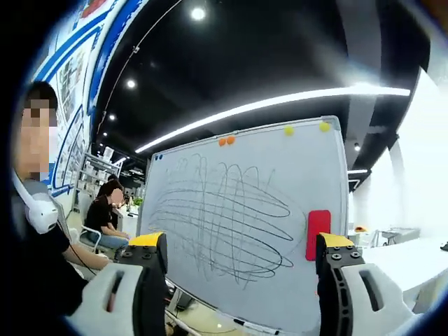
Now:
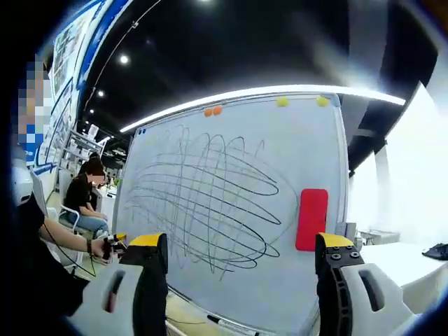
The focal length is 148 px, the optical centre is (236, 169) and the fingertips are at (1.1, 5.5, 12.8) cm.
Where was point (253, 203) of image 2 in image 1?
[269, 224]
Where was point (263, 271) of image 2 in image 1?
[280, 280]
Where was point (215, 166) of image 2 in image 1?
[234, 194]
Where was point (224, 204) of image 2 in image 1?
[244, 225]
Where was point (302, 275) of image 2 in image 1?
[312, 281]
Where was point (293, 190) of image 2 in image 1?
[302, 212]
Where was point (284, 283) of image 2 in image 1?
[299, 289]
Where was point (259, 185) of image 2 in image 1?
[273, 208]
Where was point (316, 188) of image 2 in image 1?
[320, 209]
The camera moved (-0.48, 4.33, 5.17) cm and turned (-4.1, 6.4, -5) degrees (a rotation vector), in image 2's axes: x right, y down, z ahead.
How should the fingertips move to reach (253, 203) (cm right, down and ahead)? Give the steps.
Same point in image 1: (269, 224)
Lens distortion: too large to triangulate
Depth ≈ 29.5 cm
Right of the camera = (x − centre x) × depth / focal length = (253 − 236) × 29.5 / 148 = 3.4 cm
Down from the camera = (y − centre y) × depth / focal length = (203 − 169) × 29.5 / 148 = 6.8 cm
From the fingertips = (right, down, depth) − fingertips = (3.4, 6.8, 29.5) − (1.1, 5.5, 12.8) = (2.3, 1.3, 16.7) cm
Would closing now pinch that exact spot? no
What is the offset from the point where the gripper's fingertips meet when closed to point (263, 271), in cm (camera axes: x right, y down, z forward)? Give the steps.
Same point in image 1: (280, 280)
Lens distortion: too large to triangulate
Depth ≈ 25.4 cm
Right of the camera ≈ 5.6 cm
Down from the camera ≈ 21.5 cm
From the fingertips = (right, down, depth) − fingertips = (5.6, 21.5, 25.4) − (1.1, 5.5, 12.8) = (4.5, 16.0, 12.6) cm
Would closing now pinch that exact spot? no
